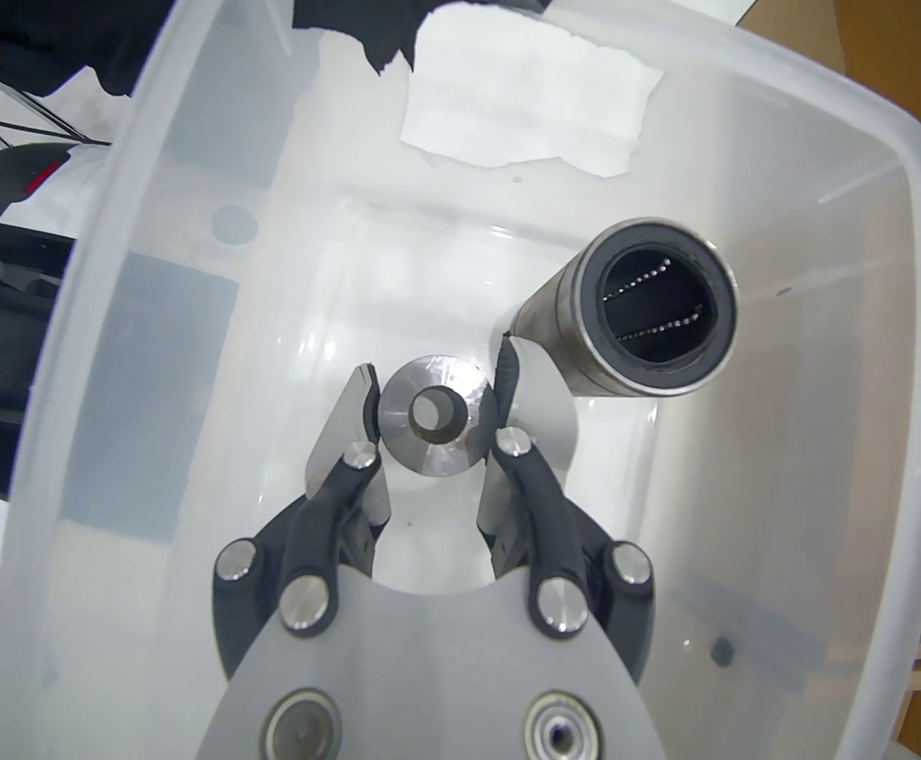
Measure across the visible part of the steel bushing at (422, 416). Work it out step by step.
True size ≈ 3.4 cm
Opposite edges: (377, 420), (487, 412)
Size in the image = √((487 − 377)² + (420 − 412)²) = 110 px
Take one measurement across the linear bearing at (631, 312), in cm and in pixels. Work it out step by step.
True size ≈ 4.9 cm
Opposite edges: (577, 254), (699, 385)
Size in the image = √((699 − 577)² + (385 − 254)²) = 179 px
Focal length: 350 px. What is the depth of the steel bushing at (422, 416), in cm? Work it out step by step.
Depth = focal length × true size / size in the image = 350 × 3.4 / 110 = 10.8 cm
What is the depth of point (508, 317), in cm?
16.3
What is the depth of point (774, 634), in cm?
8.9
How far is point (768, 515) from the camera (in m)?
0.102
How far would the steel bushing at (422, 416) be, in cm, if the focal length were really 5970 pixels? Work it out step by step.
Depth = focal length × true size / size in the image = 5970 × 3.4 / 110 = 184.5 cm
